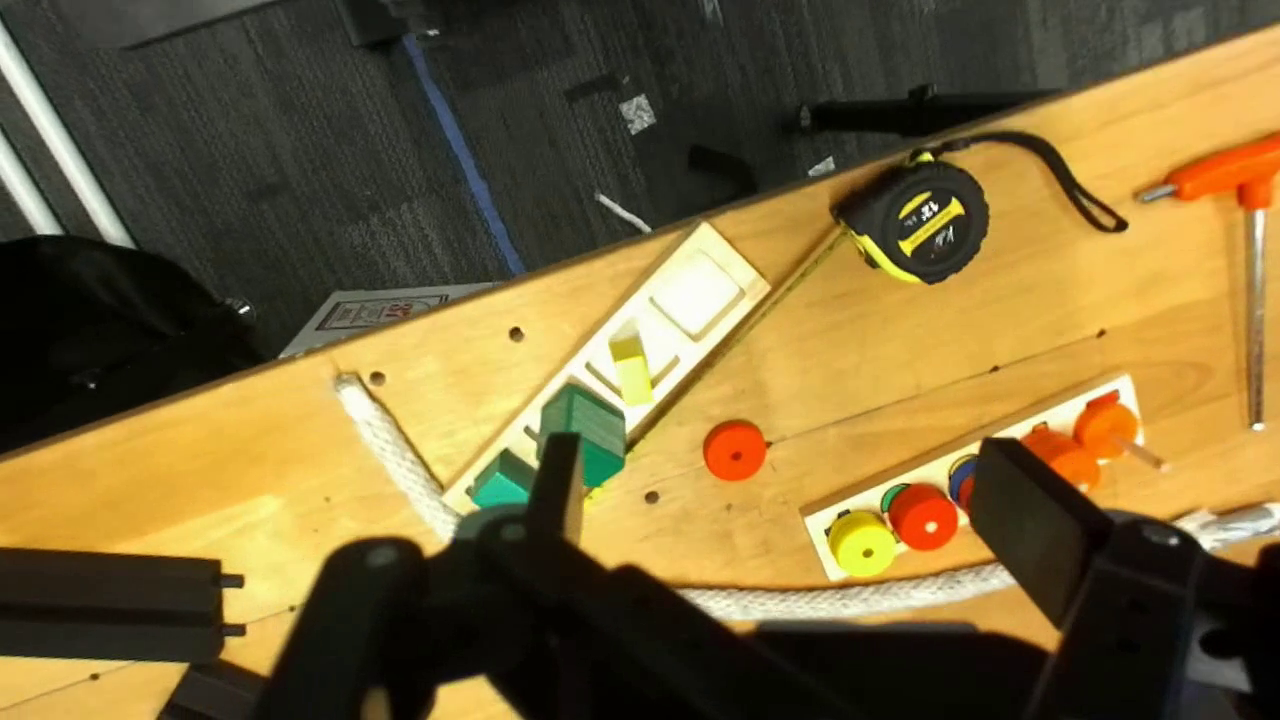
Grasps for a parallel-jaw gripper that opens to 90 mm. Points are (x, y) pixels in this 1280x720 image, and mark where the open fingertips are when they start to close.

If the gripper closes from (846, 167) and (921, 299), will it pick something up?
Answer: Yes

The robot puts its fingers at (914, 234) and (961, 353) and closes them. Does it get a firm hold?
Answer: No

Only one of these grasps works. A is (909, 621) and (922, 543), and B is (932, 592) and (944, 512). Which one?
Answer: A

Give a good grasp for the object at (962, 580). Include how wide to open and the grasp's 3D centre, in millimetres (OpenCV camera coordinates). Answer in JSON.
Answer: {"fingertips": [[875, 620], [876, 560]], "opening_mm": 48, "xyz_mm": [156, 152, 489]}

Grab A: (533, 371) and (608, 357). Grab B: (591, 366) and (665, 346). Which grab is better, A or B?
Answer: B

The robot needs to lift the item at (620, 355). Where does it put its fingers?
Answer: [[580, 320], [675, 410]]

